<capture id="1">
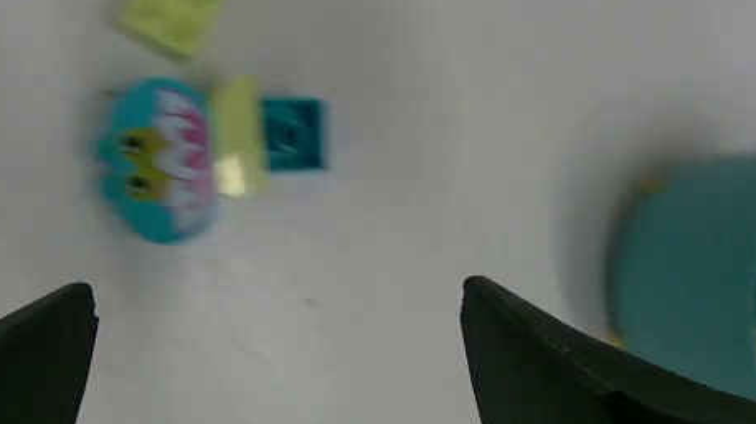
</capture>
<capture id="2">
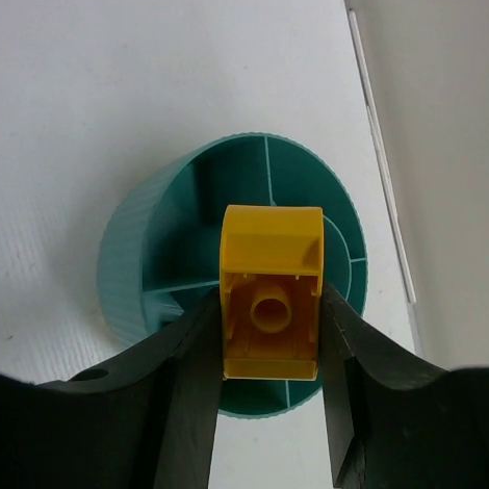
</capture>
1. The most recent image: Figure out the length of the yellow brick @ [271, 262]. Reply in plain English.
It's 55mm long.
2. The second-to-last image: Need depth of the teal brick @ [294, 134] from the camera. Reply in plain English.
I'd estimate 281mm.
